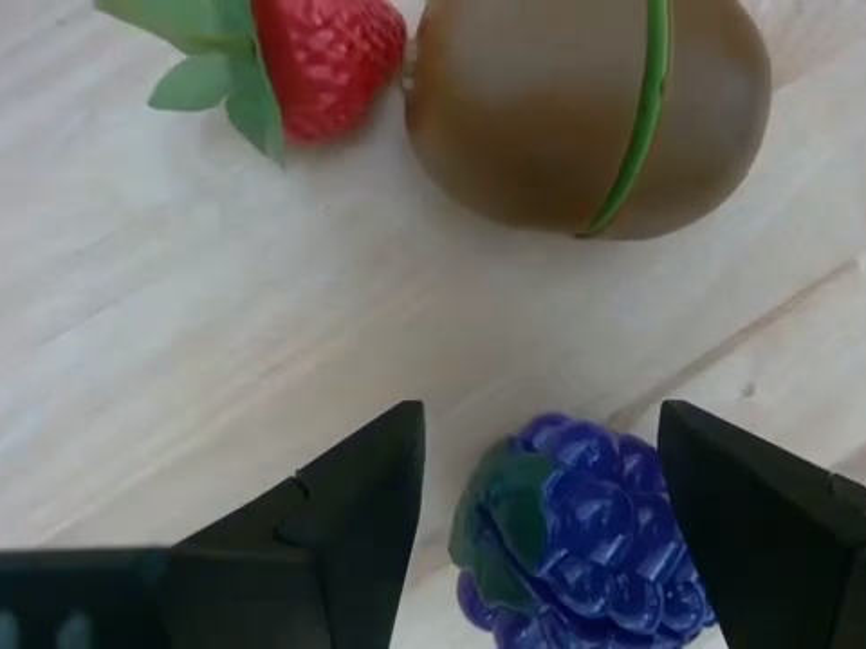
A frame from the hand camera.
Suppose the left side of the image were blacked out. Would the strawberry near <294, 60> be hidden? yes
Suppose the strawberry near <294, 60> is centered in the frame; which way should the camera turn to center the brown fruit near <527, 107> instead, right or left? right
